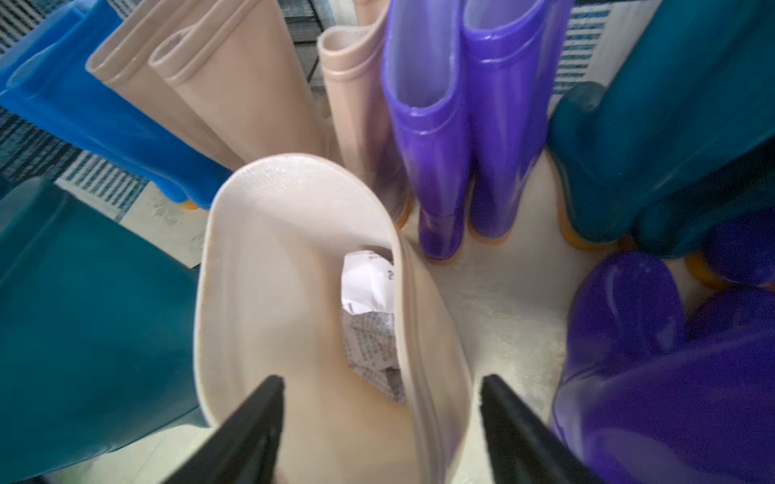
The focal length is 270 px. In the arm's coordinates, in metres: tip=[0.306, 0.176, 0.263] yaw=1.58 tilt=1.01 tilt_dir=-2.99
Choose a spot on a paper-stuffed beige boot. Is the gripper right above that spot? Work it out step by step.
Paper-stuffed beige boot: at (294, 212)
Going straight down, the gripper lands at: (431, 406)
Gap right in the picture ≈ -0.073 m
Gap up in the picture ≈ 0.109 m
Picture right, in the arm's axes = (cos(yaw), sin(yaw)) = (cos(1.58), sin(1.58)) = (-0.009, 1.000)
Picture up, in the arm's axes = (-sin(yaw), cos(yaw)) = (-1.000, -0.009)
Move = gap right * picture right + gap up * picture up = -0.073 * (-0.009, 1.000) + 0.109 * (-1.000, -0.009) = (-0.108, -0.074) m
New position = tip + move = (0.306, 0.176) + (-0.108, -0.074) = (0.198, 0.102) m
Length of the move = sqrt((-0.108)^2 + (-0.074)^2) = 0.131 m
Lined up (within 0.02 m)? 0.131 >= 0.02, so no
